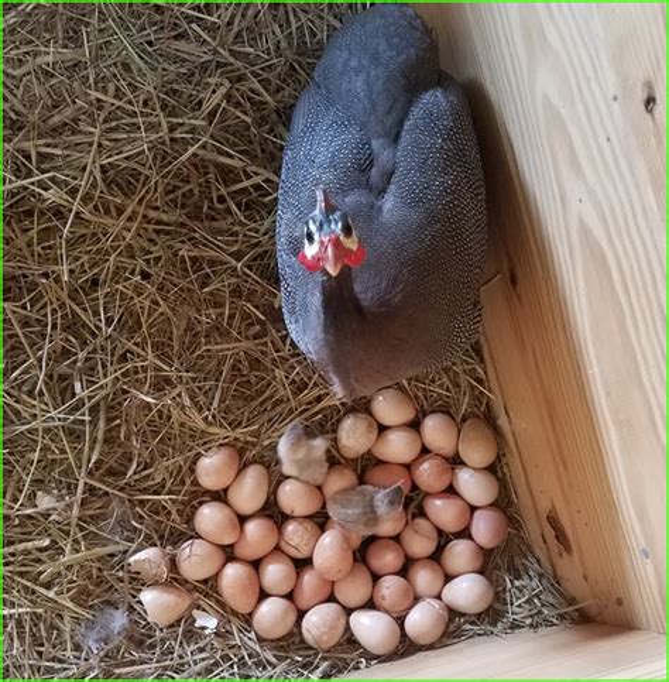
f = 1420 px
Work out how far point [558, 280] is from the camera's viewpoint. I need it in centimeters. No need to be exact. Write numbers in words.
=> one hundred twenty-seven centimetres
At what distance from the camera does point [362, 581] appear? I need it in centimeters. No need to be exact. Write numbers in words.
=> one hundred thirty-nine centimetres
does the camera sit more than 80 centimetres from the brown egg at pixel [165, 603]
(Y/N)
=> Y
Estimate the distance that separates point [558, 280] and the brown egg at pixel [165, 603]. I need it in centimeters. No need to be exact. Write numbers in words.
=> forty-eight centimetres
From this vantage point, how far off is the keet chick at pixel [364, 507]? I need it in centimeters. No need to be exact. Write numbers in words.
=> one hundred forty centimetres
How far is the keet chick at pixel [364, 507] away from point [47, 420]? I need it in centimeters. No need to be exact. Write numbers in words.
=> thirty-three centimetres
